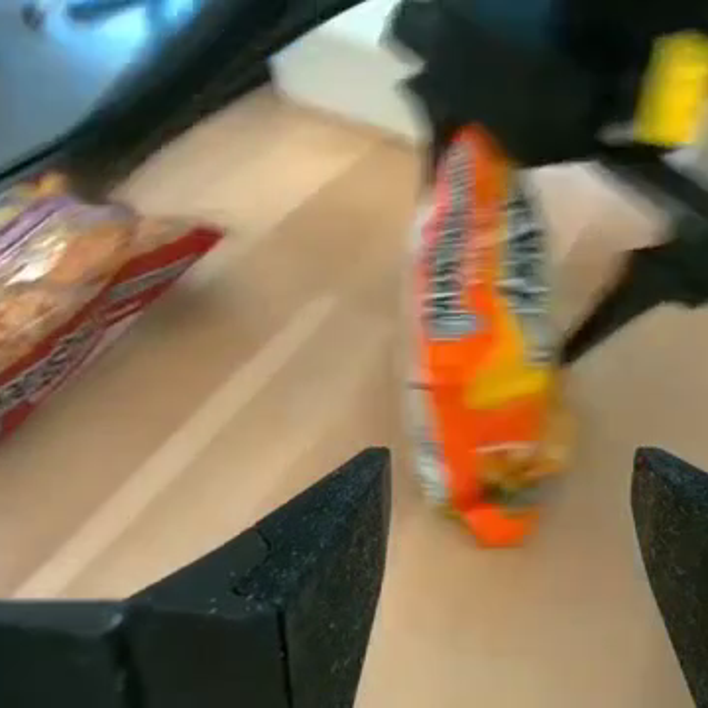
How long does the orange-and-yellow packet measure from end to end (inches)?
5.5 inches
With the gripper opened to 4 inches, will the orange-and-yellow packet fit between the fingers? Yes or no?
Yes
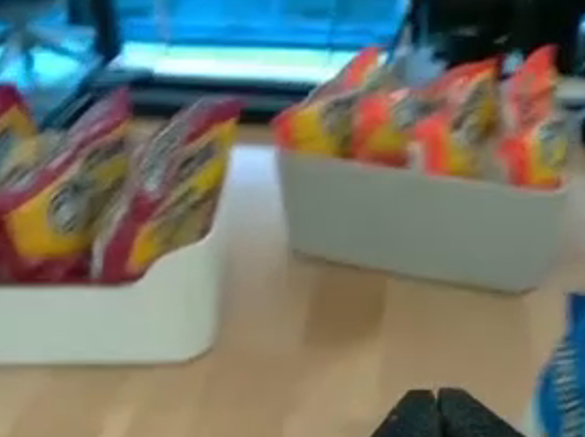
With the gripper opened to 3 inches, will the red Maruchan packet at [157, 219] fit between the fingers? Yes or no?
Yes
